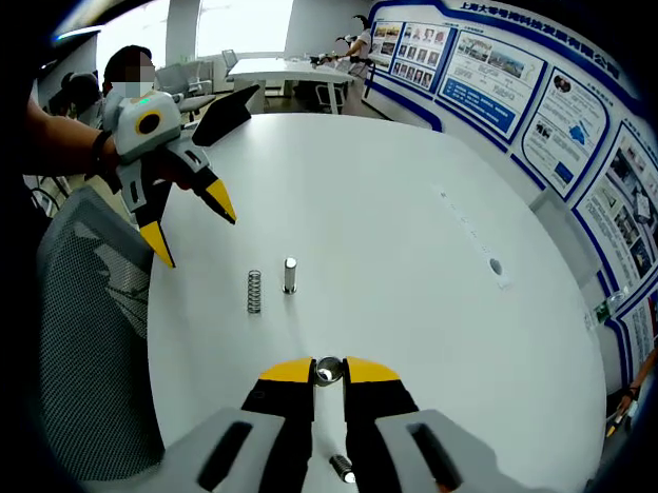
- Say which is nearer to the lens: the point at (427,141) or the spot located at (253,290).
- the spot located at (253,290)
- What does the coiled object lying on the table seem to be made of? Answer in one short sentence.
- It seems to be made of metal wire.
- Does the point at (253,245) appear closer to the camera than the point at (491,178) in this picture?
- yes
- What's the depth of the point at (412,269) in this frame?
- 31.8cm
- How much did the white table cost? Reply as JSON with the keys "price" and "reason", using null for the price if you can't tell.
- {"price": null, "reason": "The photo doesn't show what the table cost."}
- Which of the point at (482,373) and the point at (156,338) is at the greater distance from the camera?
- the point at (482,373)
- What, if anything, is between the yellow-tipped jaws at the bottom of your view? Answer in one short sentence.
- A small, shiny, round-ended metallic object is between the jaws.
